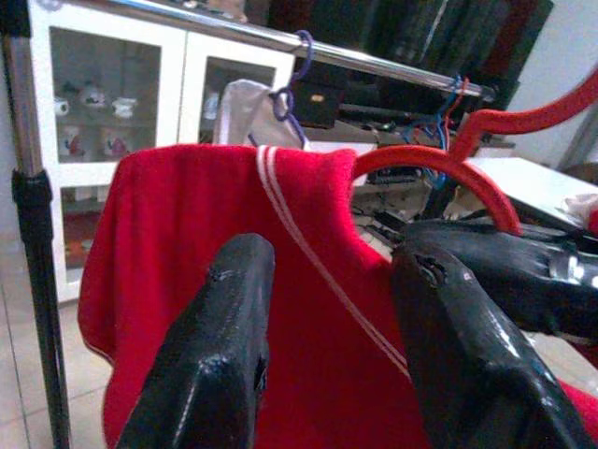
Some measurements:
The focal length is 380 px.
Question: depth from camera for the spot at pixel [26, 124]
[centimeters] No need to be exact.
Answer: 36 cm

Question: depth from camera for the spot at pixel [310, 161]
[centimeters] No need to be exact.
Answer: 13 cm

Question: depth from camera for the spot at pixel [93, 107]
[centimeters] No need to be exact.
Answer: 93 cm

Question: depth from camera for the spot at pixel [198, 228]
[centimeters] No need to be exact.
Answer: 17 cm

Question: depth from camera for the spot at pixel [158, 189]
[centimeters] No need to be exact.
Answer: 19 cm

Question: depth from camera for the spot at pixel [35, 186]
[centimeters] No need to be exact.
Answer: 38 cm

